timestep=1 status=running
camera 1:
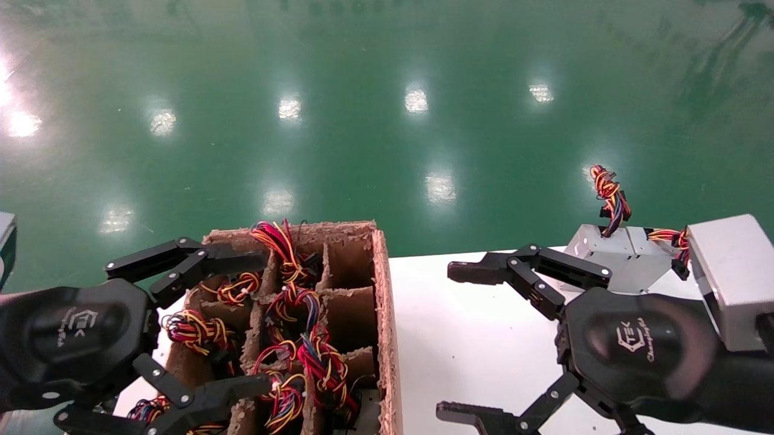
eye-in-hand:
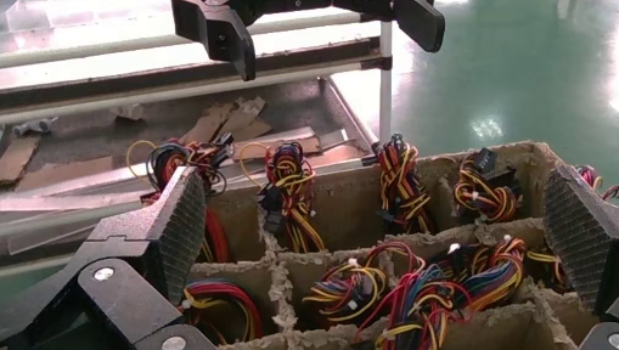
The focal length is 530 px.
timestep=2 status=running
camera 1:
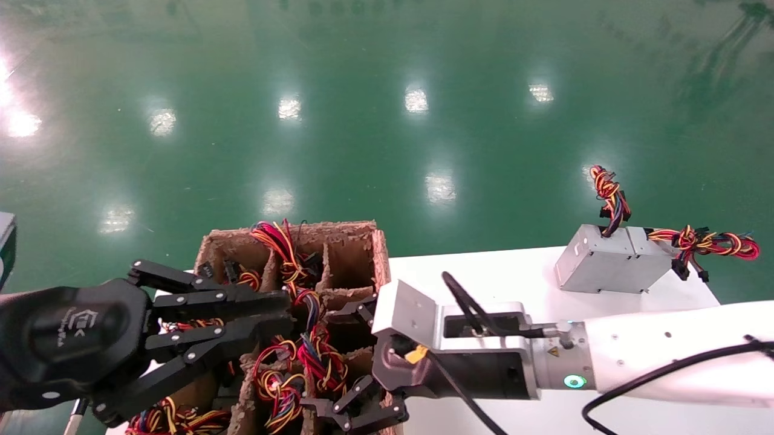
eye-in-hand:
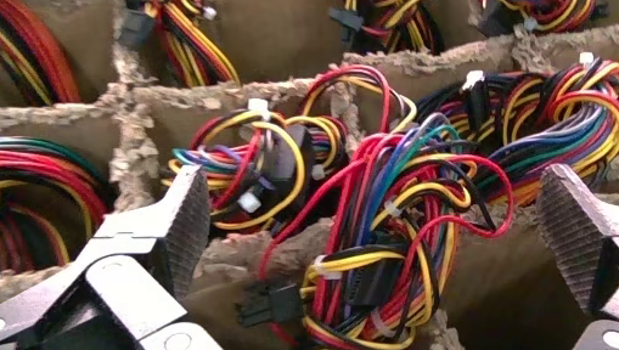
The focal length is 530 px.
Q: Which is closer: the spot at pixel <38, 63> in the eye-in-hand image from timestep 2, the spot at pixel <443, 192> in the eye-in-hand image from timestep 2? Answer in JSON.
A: {"result": "spot at pixel <443, 192> in the eye-in-hand image from timestep 2"}
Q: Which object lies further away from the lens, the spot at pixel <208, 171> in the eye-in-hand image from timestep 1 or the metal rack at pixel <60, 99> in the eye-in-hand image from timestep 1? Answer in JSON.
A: {"result": "metal rack at pixel <60, 99> in the eye-in-hand image from timestep 1"}
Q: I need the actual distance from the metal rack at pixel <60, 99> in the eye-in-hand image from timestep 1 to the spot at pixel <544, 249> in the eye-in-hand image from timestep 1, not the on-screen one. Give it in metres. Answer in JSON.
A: {"result_m": 0.952}
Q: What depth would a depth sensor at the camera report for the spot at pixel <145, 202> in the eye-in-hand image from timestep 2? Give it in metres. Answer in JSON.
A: {"result_m": 0.203}
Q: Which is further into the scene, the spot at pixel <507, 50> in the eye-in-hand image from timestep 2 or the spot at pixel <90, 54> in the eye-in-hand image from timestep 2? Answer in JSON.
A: {"result": "spot at pixel <90, 54> in the eye-in-hand image from timestep 2"}
